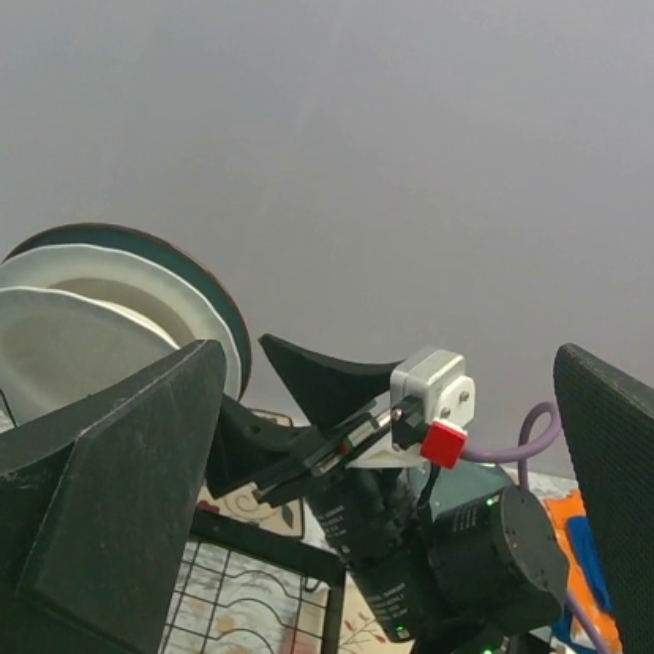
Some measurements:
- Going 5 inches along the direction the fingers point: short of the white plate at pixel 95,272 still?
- Yes.
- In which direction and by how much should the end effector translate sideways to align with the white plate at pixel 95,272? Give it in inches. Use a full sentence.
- To line the gripper up with the white plate at pixel 95,272, it needs to move 8.3 inches left.
